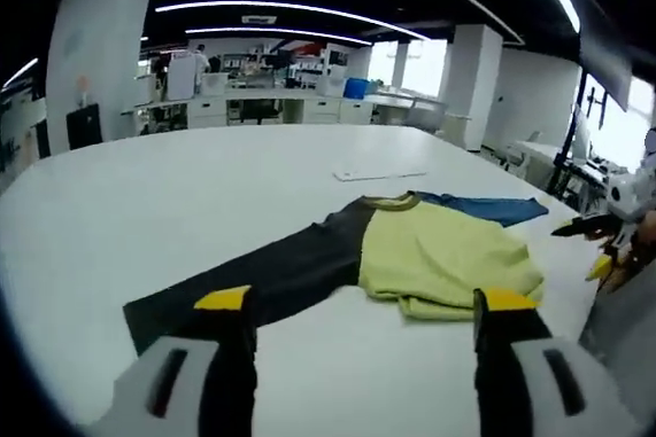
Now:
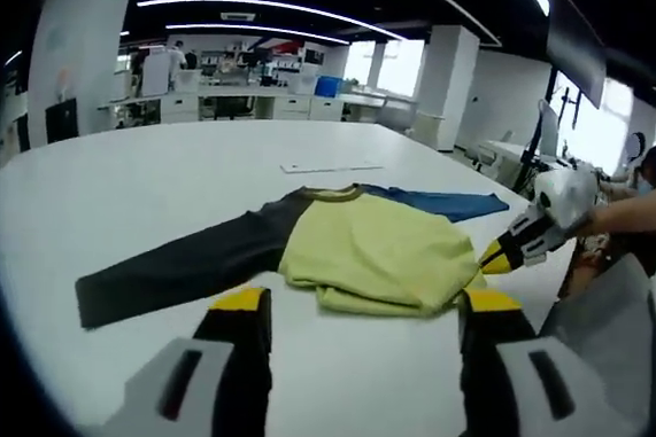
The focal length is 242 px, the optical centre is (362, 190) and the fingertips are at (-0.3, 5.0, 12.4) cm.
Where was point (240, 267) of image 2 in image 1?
[319, 283]
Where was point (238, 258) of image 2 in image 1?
[313, 273]
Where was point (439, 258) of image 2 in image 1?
[499, 265]
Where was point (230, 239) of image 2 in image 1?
[301, 253]
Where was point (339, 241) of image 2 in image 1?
[410, 251]
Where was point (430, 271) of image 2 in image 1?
[496, 278]
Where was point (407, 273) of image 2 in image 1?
[476, 281]
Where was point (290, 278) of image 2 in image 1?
[372, 291]
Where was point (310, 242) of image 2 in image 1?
[383, 253]
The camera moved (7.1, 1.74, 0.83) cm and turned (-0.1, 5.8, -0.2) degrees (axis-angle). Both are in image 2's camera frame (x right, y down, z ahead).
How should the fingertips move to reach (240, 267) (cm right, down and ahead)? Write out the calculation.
Match in image 1: (319, 283)
Lens distortion: too large to triangulate
Depth ≈ 26.2 cm
Right of the camera ≈ -15.1 cm
Down from the camera ≈ 9.6 cm
From the fingertips = (right, down, depth) - fingertips = (-15.1, 9.6, 26.2) - (-0.3, 5.0, 12.4) = (-14.8, 4.6, 13.8) cm
Would closing now pinch that exact spot? no
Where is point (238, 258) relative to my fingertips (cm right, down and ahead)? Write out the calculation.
Match in image 1: (313, 273)
Lens distortion: too large to triangulate
Depth ≈ 27.2 cm
Right of the camera ≈ -15.9 cm
Down from the camera ≈ 8.7 cm
From the fingertips = (right, down, depth) - fingertips = (-15.9, 8.7, 27.2) - (-0.3, 5.0, 12.4) = (-15.6, 3.7, 14.8) cm
Would closing now pinch that exact spot? no
